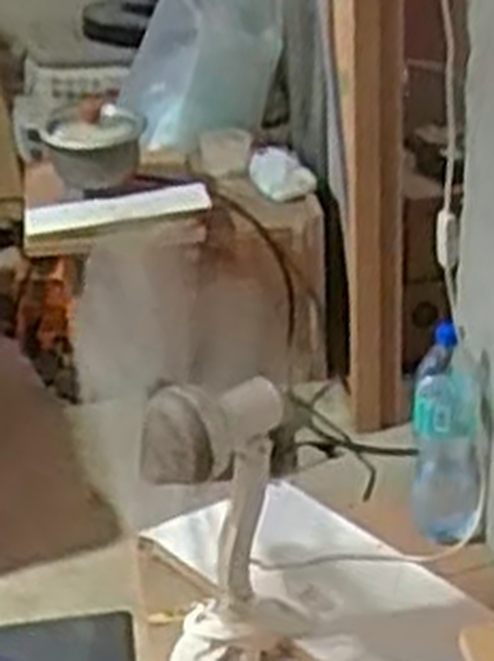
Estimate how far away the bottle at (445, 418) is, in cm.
163.4
